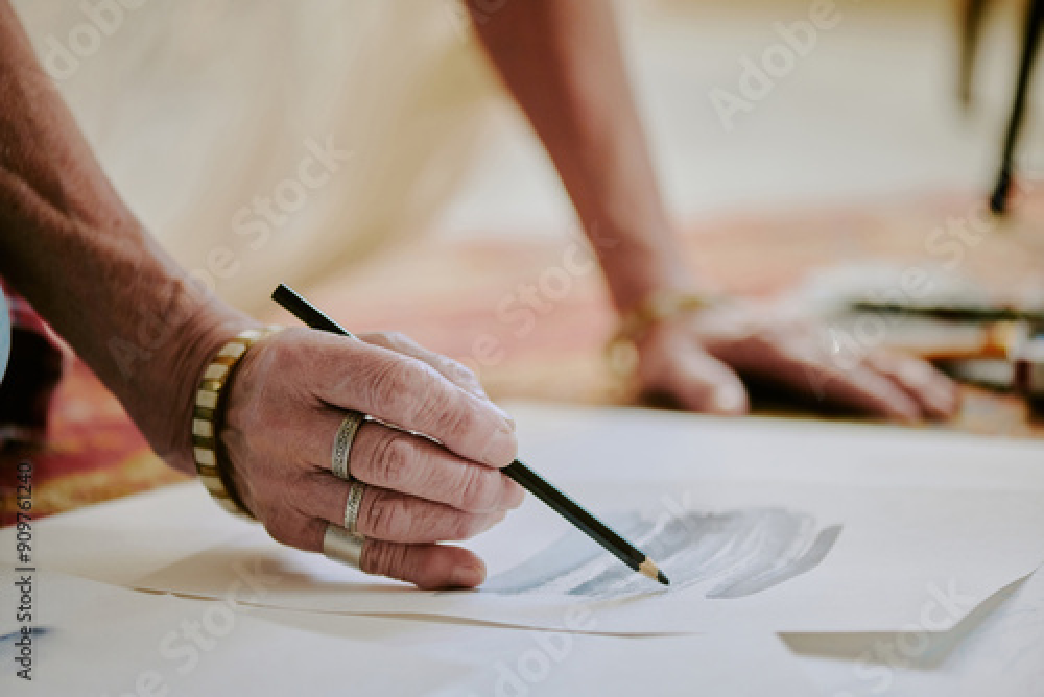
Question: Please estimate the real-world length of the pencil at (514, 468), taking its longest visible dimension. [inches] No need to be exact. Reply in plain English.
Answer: Around 6 inches long.

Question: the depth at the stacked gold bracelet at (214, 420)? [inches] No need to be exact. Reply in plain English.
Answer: 20 inches or so.

